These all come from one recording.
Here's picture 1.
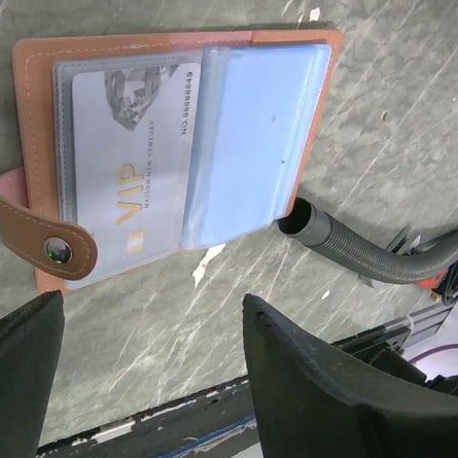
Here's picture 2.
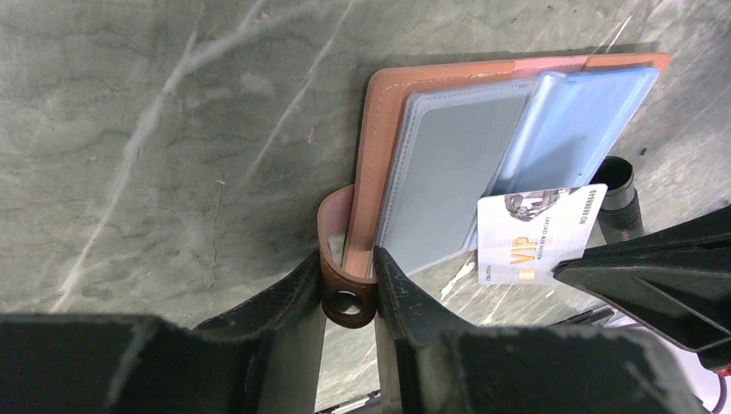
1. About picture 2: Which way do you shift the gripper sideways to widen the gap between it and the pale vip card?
Left.
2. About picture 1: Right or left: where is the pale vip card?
Left.
